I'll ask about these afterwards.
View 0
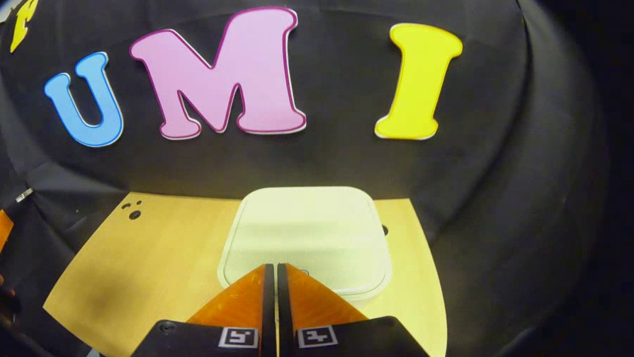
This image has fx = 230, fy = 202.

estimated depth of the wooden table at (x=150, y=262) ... 18 in
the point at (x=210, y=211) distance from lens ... 25 in
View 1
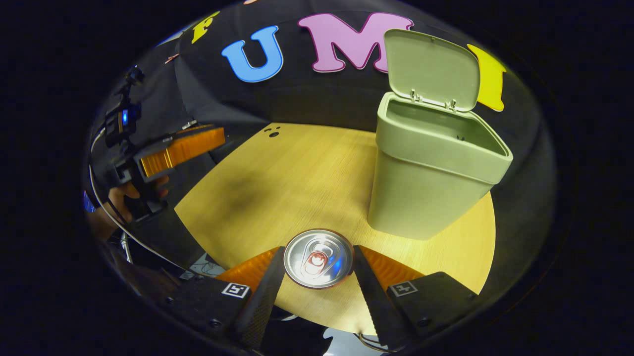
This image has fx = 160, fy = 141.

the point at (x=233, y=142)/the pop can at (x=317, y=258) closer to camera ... the pop can at (x=317, y=258)
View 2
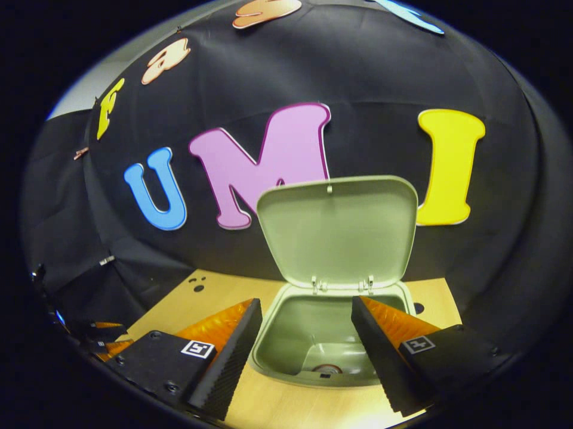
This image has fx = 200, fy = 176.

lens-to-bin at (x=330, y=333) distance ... 13 in
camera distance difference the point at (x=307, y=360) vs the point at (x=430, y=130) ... 3 in
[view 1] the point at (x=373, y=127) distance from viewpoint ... 23 in
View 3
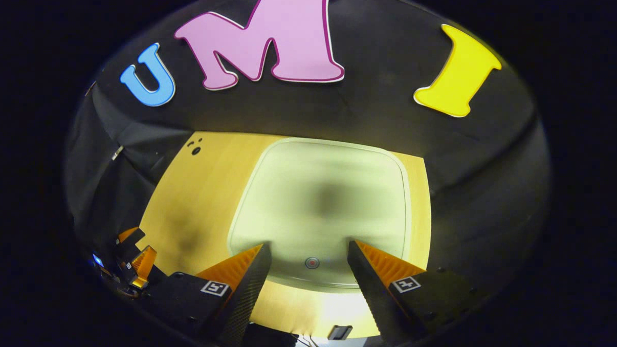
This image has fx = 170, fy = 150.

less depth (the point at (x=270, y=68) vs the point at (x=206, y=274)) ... the point at (x=206, y=274)
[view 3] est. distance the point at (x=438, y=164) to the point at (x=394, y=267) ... 23 in
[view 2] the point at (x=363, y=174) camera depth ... 14 in
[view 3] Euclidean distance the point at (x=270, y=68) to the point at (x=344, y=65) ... 6 in
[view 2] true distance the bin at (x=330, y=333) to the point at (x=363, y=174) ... 15 in
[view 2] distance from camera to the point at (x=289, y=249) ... 10 in
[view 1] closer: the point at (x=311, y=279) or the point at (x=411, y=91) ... the point at (x=311, y=279)
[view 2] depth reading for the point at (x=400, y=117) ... 10 in
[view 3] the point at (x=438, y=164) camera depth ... 18 in
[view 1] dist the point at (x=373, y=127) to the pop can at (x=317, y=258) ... 24 in
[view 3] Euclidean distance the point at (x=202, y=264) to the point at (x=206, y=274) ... 18 in
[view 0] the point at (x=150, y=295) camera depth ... 14 in
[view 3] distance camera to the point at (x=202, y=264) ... 14 in
